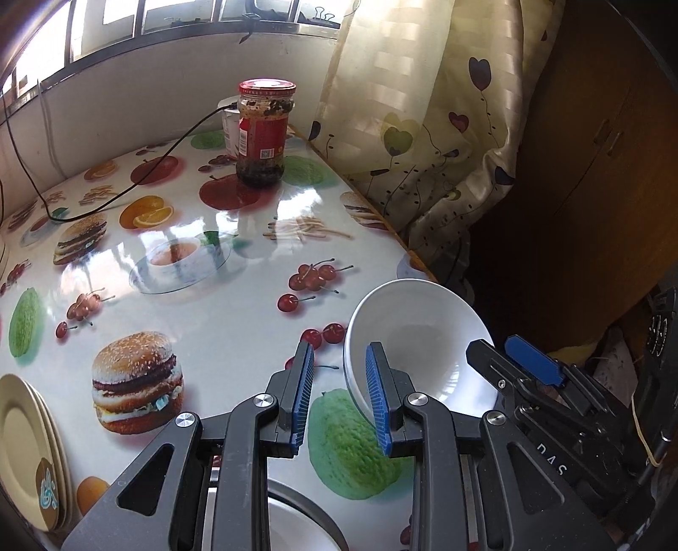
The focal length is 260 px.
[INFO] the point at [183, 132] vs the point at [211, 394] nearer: The point at [211, 394].
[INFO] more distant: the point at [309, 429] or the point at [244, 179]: The point at [244, 179].
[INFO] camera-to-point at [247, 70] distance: 33.4 cm.
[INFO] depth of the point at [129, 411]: 13.6 cm.
